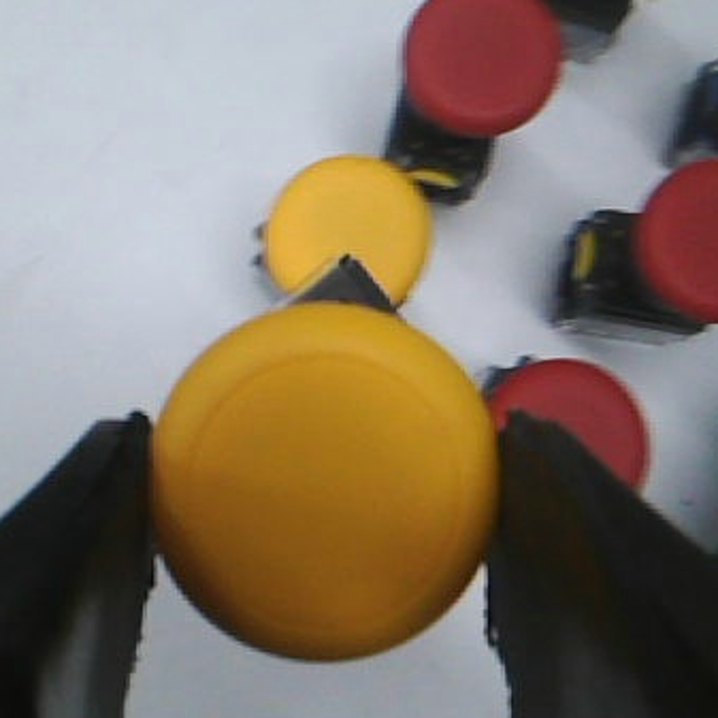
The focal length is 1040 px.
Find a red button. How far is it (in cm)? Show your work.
Pixel: (484, 47)
Edges: (405, 57), (559, 57)
Span in pixels = 559 - 405 = 154 px
Physical span: about 3.6 cm
Depth = focal length * physical span / span in pixels = 1040 * 3.6 / 154 = 24.3 cm
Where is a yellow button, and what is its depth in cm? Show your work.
Pixel: (324, 448)
Edges: (324, 303), (324, 659)
Span in pixels = 659 - 303 = 356 px
Physical span: about 3.9 cm
Depth = focal length * physical span / span in pixels = 1040 * 3.9 / 356 = 11.4 cm
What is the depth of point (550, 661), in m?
0.102
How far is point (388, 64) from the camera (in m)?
0.326
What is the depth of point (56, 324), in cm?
30.3
